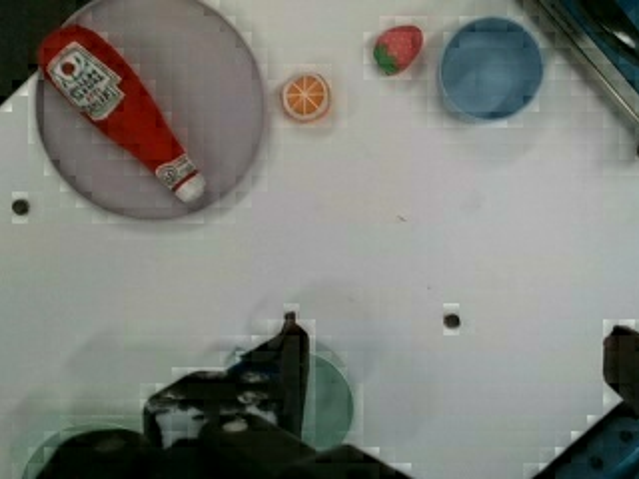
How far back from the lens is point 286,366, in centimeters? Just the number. 12.9
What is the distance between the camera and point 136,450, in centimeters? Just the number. 9.5
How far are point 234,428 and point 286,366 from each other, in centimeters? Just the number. 3.0
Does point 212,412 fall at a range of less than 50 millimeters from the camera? nope
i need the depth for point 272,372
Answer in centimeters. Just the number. 12.6
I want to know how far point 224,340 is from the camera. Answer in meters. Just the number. 0.585
